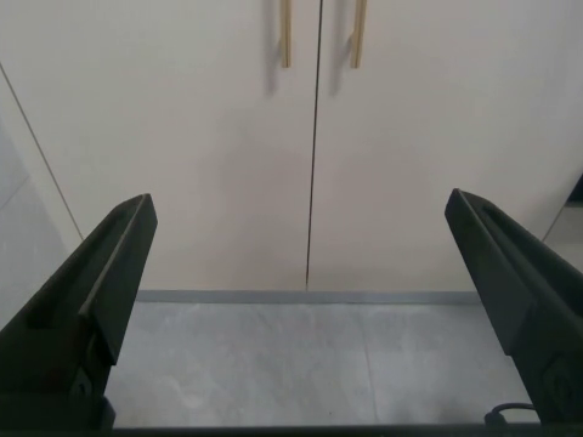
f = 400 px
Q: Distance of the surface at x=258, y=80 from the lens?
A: 20.7 inches.
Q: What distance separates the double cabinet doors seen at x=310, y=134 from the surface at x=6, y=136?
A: 17.6 inches.
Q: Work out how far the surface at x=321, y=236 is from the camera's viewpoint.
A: 28.4 inches.
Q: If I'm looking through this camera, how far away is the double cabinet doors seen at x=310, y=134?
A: 22.8 inches.
